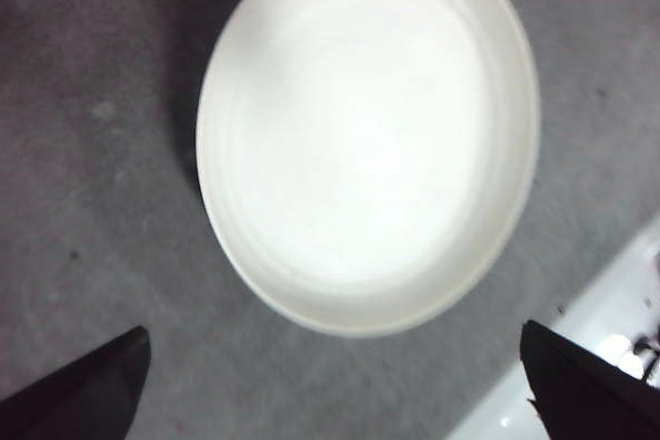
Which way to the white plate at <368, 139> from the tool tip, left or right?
Going by the photo, right.
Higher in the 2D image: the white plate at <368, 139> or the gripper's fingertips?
In the 2D image, the white plate at <368, 139> appears higher than the gripper's fingertips.
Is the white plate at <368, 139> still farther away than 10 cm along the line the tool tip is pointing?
yep
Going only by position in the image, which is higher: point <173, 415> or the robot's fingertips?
In the image, the robot's fingertips appear higher than point <173, 415>.
